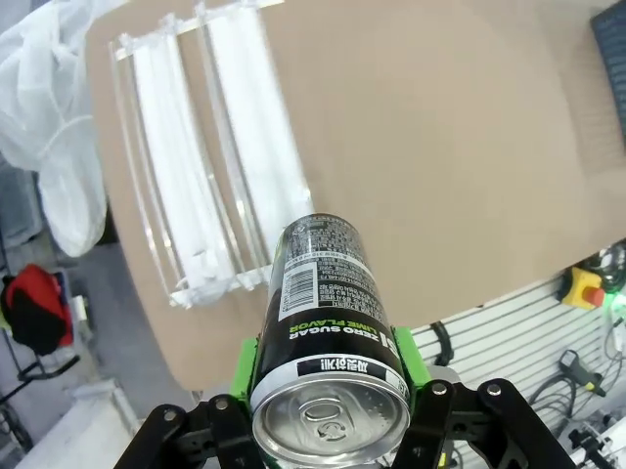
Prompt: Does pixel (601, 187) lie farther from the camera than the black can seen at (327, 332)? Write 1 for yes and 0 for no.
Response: 1

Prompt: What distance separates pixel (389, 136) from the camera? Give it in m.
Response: 0.440m

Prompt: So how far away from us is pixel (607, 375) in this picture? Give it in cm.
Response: 68.6cm

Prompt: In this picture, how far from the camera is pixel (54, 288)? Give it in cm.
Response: 116.7cm

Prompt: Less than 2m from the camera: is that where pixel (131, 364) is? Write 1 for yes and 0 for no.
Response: 1

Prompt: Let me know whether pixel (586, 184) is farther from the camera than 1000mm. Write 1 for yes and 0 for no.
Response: 0

